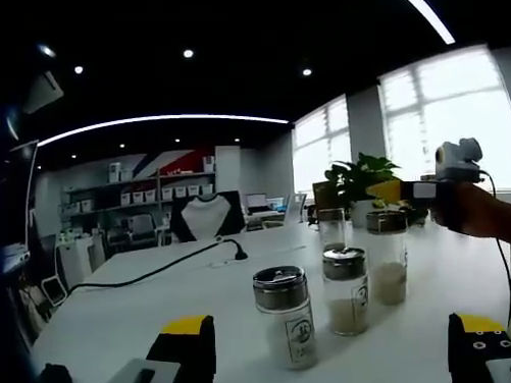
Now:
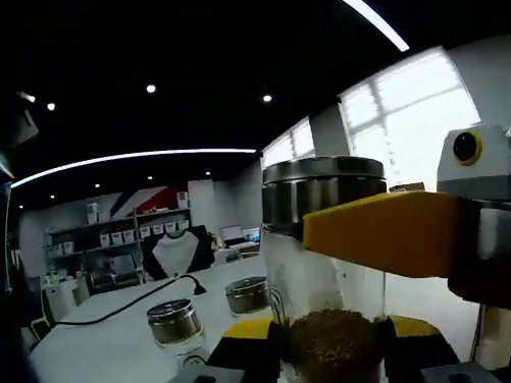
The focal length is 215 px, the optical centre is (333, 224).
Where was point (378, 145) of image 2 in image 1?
[414, 131]
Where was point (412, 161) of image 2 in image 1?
hidden
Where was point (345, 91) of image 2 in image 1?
[385, 74]
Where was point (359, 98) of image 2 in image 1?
[399, 83]
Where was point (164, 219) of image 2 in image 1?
[188, 181]
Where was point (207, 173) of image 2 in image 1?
[236, 140]
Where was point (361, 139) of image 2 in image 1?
[397, 123]
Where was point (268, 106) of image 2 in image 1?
[306, 80]
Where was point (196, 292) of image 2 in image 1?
[237, 257]
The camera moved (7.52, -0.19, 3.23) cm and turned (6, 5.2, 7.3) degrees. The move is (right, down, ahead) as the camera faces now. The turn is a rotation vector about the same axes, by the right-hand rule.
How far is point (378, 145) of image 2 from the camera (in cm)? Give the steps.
In image 1: (414, 131)
Lens distortion: too large to triangulate
Estimated depth ~ 250.7 cm
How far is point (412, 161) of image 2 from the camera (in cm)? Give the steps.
In image 1: hidden, so can't triangulate
Estimated depth ~ 225.9 cm
